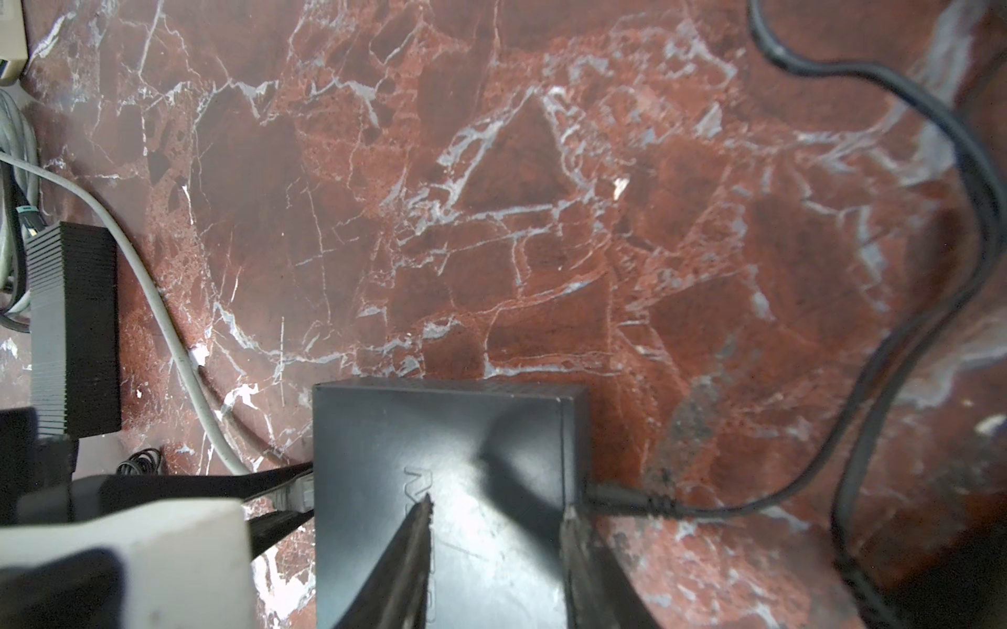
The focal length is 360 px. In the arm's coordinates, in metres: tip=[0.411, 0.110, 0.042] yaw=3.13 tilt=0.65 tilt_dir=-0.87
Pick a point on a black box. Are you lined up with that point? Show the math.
Black box: at (488, 444)
Going straight down, the gripper lands at: (503, 501)
Offset right in the picture ≈ -0.005 m
Offset up in the picture ≈ 0.015 m
Picture right, in the arm's axes = (cos(yaw), sin(yaw)) = (cos(3.13), sin(3.13)) = (-1.000, 0.012)
Picture up, in the arm's axes = (-sin(yaw), cos(yaw)) = (-0.012, -1.000)
Move = offset right · picture right + offset up · picture up = -0.005 · (-1.000, 0.012) + 0.015 · (-0.012, -1.000) = (0.005, -0.015) m
New position = tip + move = (0.411, 0.110) + (0.005, -0.015) = (0.416, 0.095) m
Distance to move = √(0.005² + (-0.015)²) = 0.016 m
Lined up (within 0.02 m)? 0.016 < 0.02, so yes
